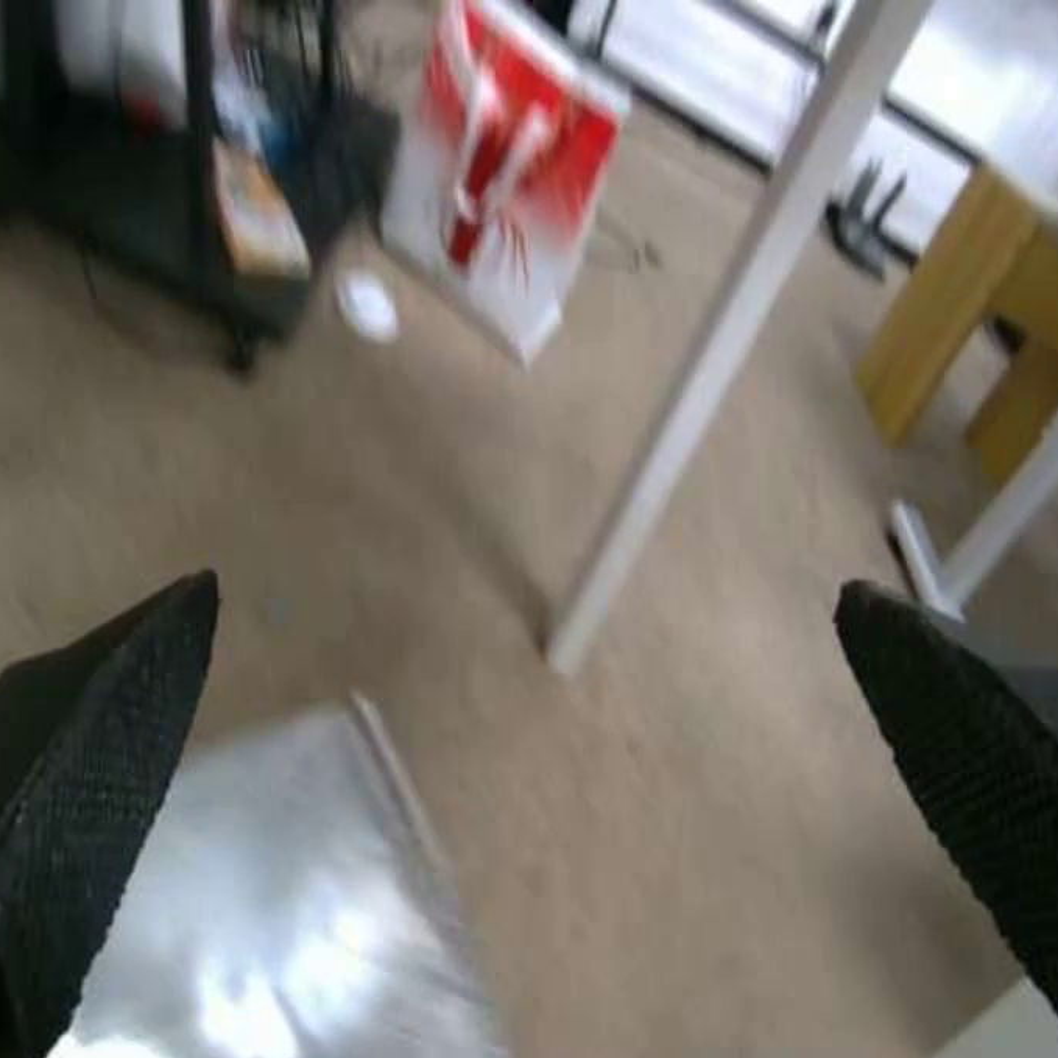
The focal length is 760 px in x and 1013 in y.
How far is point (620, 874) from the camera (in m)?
0.673
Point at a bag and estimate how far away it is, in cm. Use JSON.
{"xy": [513, 122], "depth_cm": 104.3}
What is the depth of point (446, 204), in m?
1.125
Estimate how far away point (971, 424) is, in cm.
176.9
